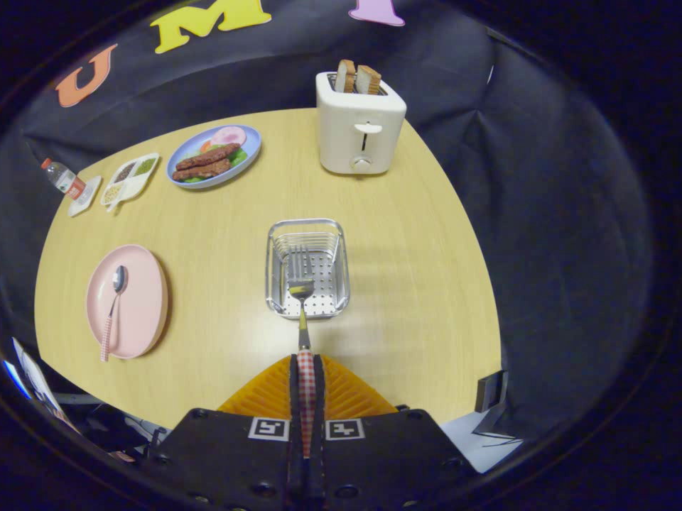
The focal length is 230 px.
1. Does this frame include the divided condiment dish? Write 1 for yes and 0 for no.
1
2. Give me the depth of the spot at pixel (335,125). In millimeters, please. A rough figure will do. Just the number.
270
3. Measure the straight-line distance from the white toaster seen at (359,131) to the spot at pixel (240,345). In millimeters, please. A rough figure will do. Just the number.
373
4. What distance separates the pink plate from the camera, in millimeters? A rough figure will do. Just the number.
244
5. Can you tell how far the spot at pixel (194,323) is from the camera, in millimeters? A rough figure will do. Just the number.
259
